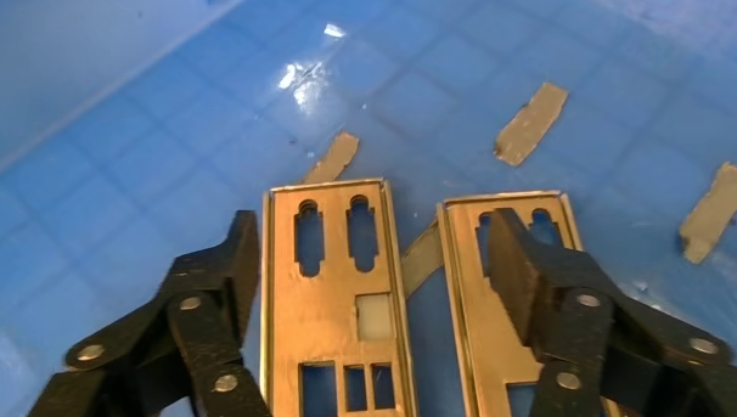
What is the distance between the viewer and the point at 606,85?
0.230 metres

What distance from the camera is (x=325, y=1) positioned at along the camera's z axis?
0.267 meters

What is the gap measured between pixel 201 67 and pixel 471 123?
12.8cm

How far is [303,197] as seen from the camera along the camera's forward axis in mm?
205

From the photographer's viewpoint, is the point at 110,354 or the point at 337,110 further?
the point at 337,110

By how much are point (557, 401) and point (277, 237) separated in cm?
12.8

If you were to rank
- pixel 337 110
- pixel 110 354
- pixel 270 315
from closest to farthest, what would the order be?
pixel 110 354
pixel 270 315
pixel 337 110

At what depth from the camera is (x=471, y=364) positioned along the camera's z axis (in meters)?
0.173

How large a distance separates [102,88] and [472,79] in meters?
0.168

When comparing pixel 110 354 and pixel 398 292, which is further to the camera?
pixel 398 292

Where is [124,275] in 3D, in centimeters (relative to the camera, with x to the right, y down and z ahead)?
(-9.0, 2.5, 19.1)

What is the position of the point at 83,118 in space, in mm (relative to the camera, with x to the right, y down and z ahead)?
(-130, -41, 233)

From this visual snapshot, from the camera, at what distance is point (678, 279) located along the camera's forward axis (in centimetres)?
18.4

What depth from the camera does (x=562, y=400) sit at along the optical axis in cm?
8.9

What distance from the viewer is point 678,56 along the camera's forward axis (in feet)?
0.775

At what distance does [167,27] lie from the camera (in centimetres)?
24.6

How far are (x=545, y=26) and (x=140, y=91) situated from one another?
191 millimetres

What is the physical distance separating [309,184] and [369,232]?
0.030m

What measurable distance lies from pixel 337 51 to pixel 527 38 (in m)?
0.087

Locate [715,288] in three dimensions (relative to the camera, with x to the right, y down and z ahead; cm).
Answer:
(11.5, 2.7, 18.2)

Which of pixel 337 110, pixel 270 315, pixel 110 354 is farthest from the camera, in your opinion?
pixel 337 110

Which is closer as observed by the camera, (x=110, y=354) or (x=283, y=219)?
(x=110, y=354)

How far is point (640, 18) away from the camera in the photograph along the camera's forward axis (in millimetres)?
249
